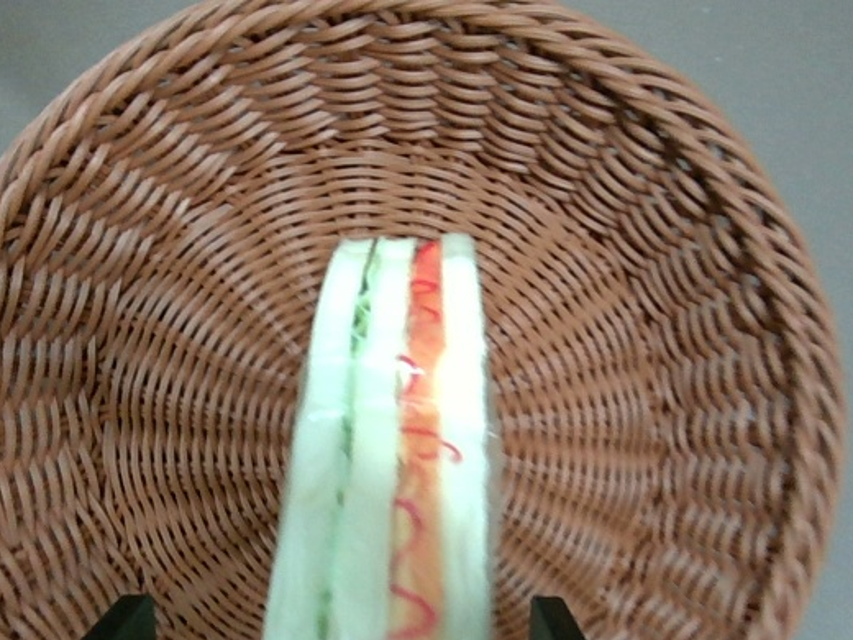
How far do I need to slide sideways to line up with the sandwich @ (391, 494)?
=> right 1.1 cm
